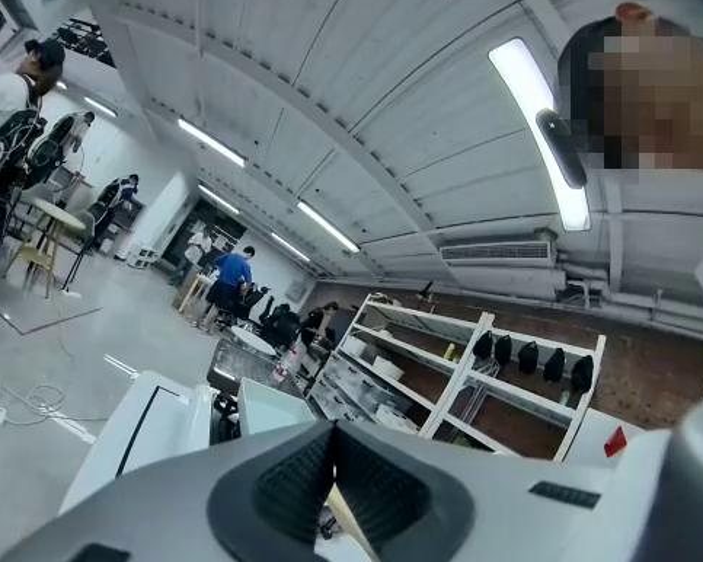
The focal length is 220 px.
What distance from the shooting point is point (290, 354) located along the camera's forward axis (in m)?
1.378

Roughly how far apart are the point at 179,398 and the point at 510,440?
2547 millimetres

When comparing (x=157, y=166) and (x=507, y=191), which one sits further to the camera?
(x=157, y=166)

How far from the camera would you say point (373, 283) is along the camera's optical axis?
4.941 metres

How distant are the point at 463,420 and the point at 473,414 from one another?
125 millimetres

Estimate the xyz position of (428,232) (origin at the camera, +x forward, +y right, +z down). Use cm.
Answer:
(269.2, 95.2, -61.4)

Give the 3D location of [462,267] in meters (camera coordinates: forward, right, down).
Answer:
(2.637, 1.372, -0.196)

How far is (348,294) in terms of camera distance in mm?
5108

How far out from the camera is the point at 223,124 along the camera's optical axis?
9.218 ft

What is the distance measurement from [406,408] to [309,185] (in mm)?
3564

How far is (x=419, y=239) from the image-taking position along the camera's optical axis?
126.36 inches

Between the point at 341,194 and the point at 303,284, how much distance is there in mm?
2954

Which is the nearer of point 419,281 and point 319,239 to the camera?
point 419,281

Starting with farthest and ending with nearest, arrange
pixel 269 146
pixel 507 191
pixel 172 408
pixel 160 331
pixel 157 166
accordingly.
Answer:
pixel 157 166
pixel 269 146
pixel 160 331
pixel 507 191
pixel 172 408

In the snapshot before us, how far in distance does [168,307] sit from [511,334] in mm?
4830

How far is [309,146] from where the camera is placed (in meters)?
2.650

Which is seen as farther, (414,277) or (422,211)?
(414,277)

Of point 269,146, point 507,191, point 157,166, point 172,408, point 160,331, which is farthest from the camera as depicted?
point 157,166

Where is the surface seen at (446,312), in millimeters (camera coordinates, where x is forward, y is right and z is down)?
(3173, 1424, 441)

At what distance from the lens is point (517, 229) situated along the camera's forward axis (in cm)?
207.0

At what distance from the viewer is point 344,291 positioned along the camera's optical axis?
17.313ft

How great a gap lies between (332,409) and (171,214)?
5502 millimetres

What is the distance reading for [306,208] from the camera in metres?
3.325
